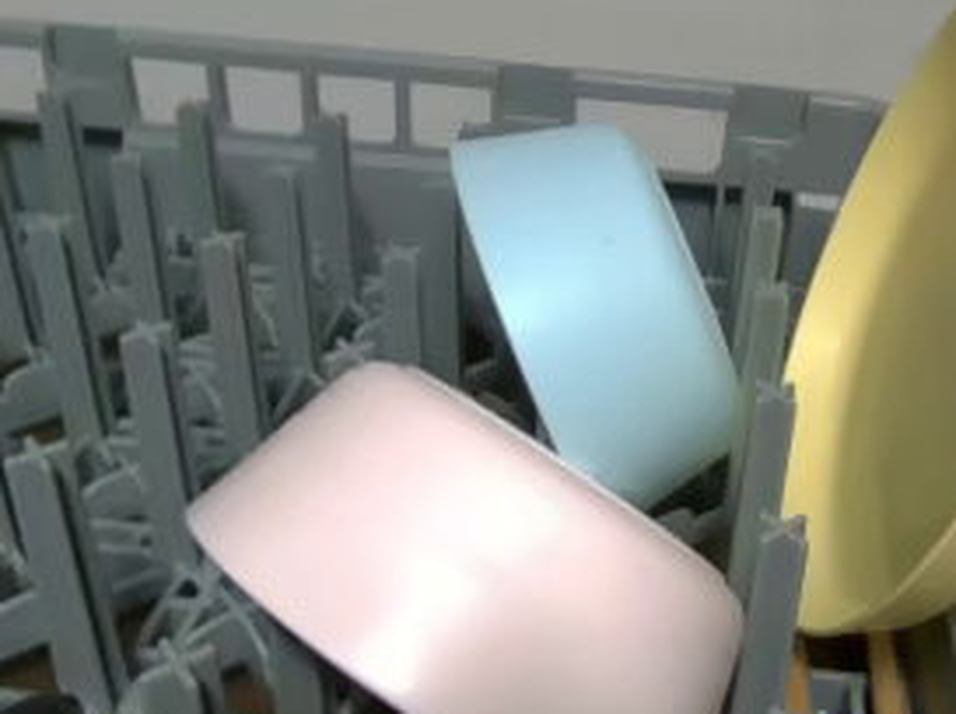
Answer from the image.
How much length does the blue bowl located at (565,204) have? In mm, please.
99 millimetres.

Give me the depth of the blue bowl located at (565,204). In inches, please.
11.0 inches.

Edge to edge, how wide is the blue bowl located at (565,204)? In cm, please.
5.0 centimetres.

